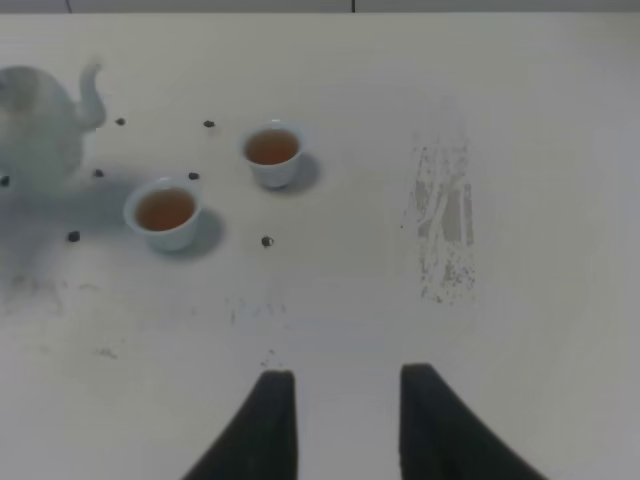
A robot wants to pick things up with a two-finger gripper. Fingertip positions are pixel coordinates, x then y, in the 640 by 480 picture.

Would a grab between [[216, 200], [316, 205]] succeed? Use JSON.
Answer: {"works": false, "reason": "slips"}

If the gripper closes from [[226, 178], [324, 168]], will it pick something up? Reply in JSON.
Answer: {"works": true}

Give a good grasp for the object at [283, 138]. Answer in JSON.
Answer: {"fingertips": [[230, 174], [320, 161]]}

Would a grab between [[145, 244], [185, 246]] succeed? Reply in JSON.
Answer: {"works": false, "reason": "too_narrow"}

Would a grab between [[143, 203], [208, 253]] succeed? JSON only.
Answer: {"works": true}

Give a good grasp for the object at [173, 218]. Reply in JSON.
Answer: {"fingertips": [[121, 246], [220, 213]]}

